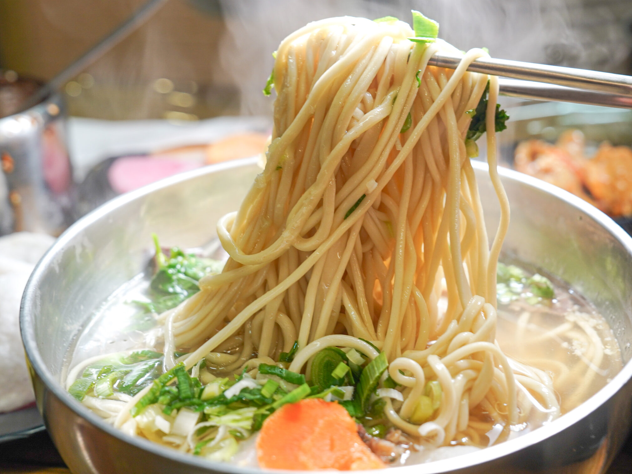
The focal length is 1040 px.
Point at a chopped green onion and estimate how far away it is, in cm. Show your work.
Pixel: (371, 377)
Endpoints: (360, 403), (383, 353)
Size in the image = sqrt((383 - 360)**2 + (403 - 353)**2) = 55 px
Real size ~ 1.7 cm
Depth = focal length * real size / size in the image = 1040 * 1.7 / 55 = 32.1 cm
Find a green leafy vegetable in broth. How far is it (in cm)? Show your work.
Pixel: (118, 374)
Endpoints: (69, 389), (160, 362)
Size in the image = sqrt((160 - 69)**2 + (389 - 362)**2) = 95 px
Real size ~ 3.1 cm
Depth = focal length * real size / size in the image = 1040 * 3.1 / 95 = 33.9 cm
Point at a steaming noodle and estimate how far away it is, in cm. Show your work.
Pixel: (378, 250)
Endpoints: (289, 38), (458, 443)
Size in the image = sqrt((458 - 289)**2 + (443 - 38)**2) = 439 px
Real size ~ 14.6 cm
Depth = focal length * real size / size in the image = 1040 * 14.6 / 439 = 34.6 cm
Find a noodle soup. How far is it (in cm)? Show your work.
Pixel: (517, 334)
Endpoints: (72, 346), (622, 362)
Size in the image = sqrt((622 - 72)**2 + (362 - 346)**2) = 550 px
Real size ~ 19.0 cm
Depth = focal length * real size / size in the image = 1040 * 19.0 / 550 = 35.9 cm
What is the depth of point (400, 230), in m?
0.348
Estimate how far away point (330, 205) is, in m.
0.341
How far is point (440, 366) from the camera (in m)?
0.329
